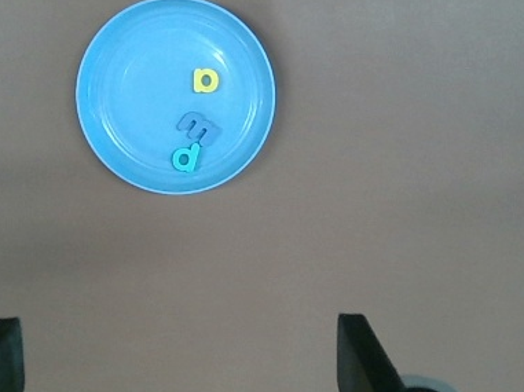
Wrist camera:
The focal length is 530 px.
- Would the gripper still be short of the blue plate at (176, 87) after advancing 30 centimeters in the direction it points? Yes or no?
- yes
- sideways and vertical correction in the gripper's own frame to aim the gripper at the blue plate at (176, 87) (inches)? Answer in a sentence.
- Aligning the claw with the blue plate at (176, 87) in the gripper's frame takes 1.2 inches to the left and 2.6 inches up.
